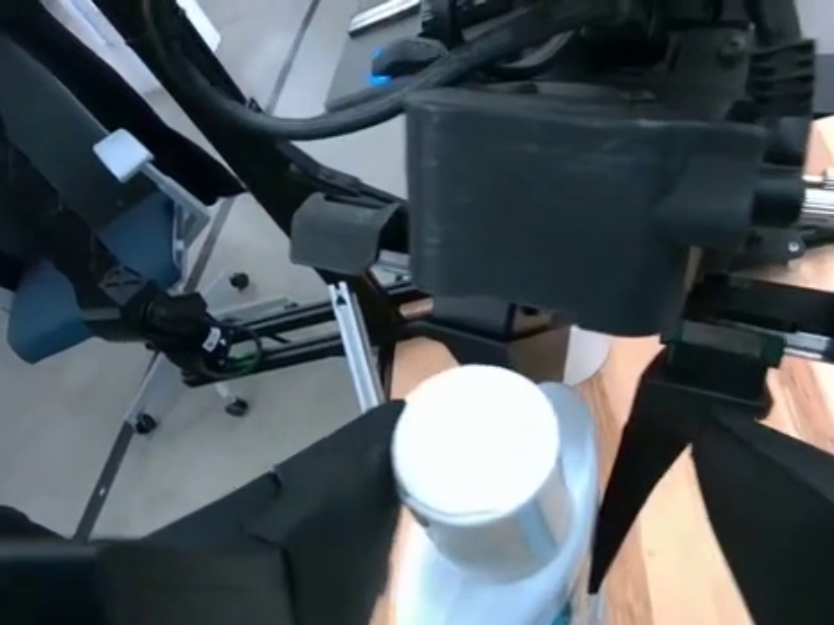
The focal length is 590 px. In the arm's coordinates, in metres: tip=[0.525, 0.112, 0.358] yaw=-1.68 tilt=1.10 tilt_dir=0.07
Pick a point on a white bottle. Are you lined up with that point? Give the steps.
White bottle: at (495, 437)
Where the gripper would land, going straight down: (555, 425)
Offset right in the image ≈ -0.005 m
Offset up in the image ≈ -0.012 m
Image right, in the arm's axes = (cos(yaw), sin(yaw)) = (cos(-1.68), sin(-1.68)) = (-0.109, -0.994)
Image up, in the arm's axes = (-sin(yaw), cos(yaw)) = (0.994, -0.109)
Move = offset right × image right + offset up × image up = -0.005 × (-0.109, -0.994) + (-0.012) × (0.994, -0.109) = (-0.011, 0.006) m
Goal = tip + move = (0.525, 0.112) + (-0.011, 0.006) = (0.514, 0.118) m
Length of the move = √((-0.011)² + 0.006²) = 0.013 m
Lined up (within 0.02 m)? 0.013 < 0.02, so yes
